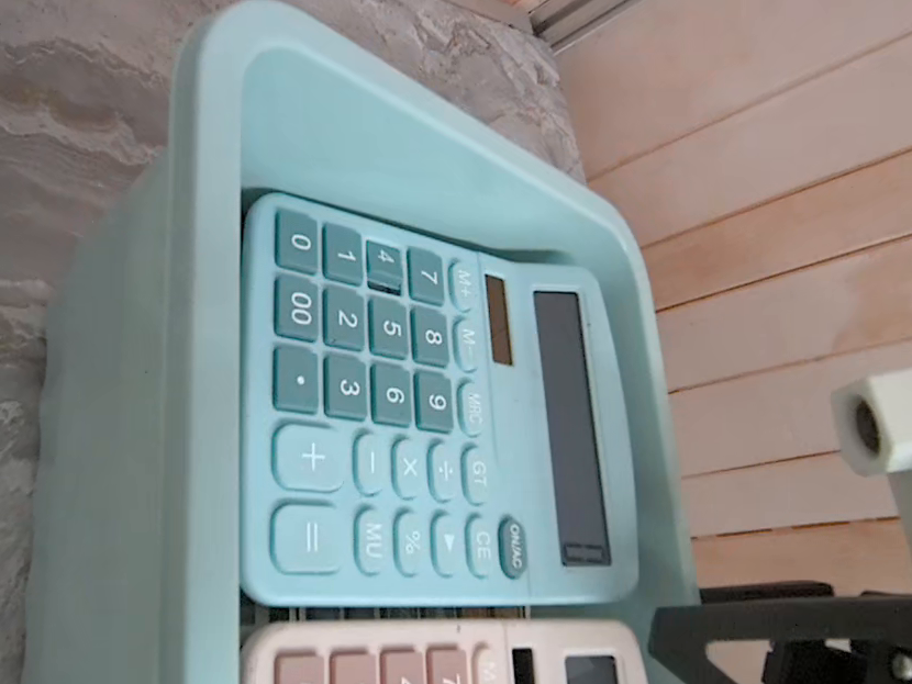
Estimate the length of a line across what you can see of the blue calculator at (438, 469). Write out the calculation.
Real size ≈ 11.0 cm
Opposite edges: (438, 606), (440, 239)
Size in the image = sqrt((440 - 438)^2 + (606 - 239)^2) = 367 px
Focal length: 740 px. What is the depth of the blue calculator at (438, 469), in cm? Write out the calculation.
Distance from the camera = focal length * real size / size in the image = 740 * 11.0 / 367 = 22.2 cm
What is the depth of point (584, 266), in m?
0.289
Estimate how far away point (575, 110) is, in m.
0.663
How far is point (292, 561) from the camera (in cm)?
18.7
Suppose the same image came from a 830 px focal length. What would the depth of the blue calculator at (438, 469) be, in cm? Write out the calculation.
Distance from the camera = focal length * real size / size in the image = 830 * 11.0 / 367 = 24.9 cm
